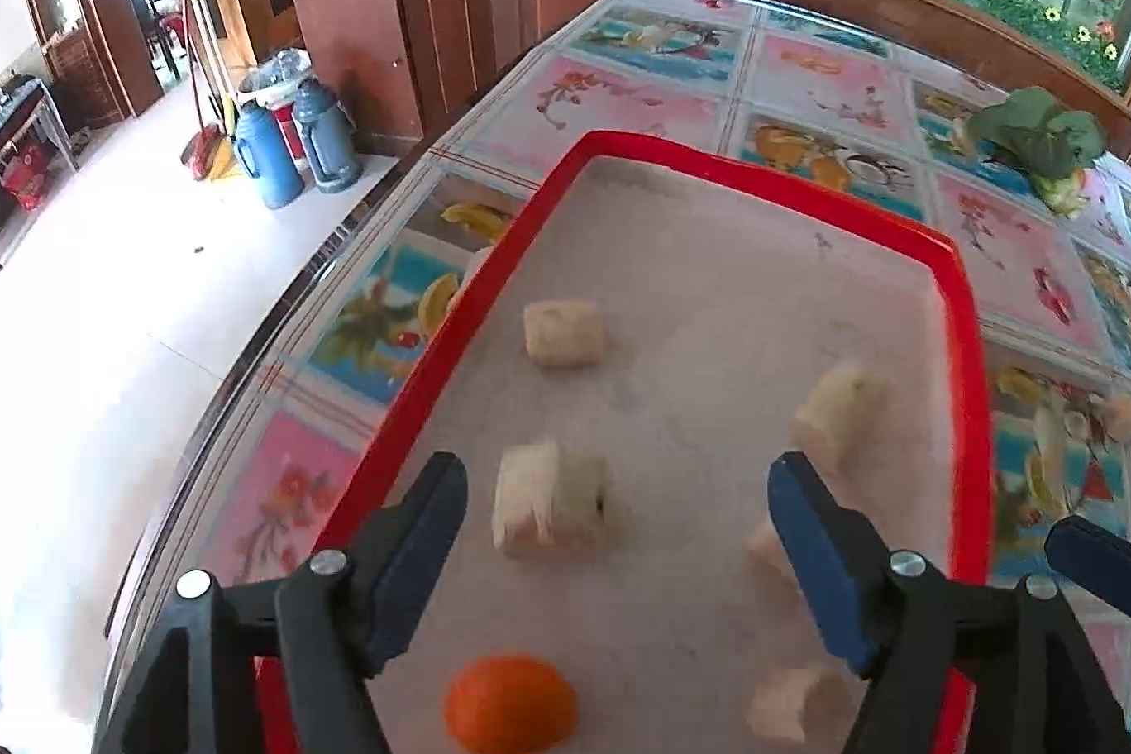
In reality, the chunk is 33 mm wide.
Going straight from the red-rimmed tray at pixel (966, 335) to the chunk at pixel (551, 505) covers 186 mm.
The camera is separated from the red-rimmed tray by 186 mm.
